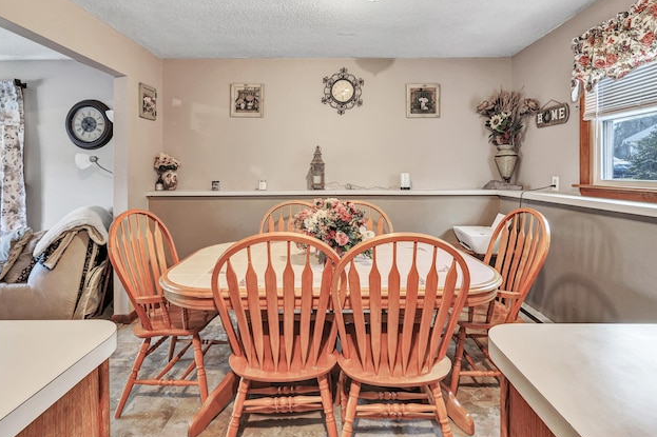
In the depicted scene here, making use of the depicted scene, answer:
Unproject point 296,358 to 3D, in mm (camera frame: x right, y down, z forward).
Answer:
(-126, 560, 1515)

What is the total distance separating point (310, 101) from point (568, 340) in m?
3.41

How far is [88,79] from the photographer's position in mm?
3850

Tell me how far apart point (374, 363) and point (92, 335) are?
3.40 feet

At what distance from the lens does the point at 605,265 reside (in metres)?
2.28

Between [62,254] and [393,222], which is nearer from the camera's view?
[62,254]

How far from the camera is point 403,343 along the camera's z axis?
56.9 inches

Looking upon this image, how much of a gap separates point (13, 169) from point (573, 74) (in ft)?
16.6

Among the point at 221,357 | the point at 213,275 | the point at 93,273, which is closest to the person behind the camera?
the point at 213,275

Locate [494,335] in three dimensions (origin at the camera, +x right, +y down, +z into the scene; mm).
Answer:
(317, 224, 727)

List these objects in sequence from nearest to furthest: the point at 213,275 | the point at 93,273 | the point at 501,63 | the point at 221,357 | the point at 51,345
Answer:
the point at 51,345 → the point at 213,275 → the point at 221,357 → the point at 93,273 → the point at 501,63

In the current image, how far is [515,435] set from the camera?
711 millimetres

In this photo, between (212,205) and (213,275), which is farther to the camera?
(212,205)

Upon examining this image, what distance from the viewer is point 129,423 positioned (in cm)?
183

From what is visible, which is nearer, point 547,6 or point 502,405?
point 502,405

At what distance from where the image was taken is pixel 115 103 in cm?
310

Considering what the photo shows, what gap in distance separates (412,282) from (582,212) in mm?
1759

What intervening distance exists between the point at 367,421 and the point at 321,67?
10.2 feet

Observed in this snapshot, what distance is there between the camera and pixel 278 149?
379 centimetres

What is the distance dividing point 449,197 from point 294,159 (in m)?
1.56

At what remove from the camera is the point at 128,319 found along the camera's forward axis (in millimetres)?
3161

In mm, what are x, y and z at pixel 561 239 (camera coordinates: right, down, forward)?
(1666, 151, 2719)

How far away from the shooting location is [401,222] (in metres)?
3.68
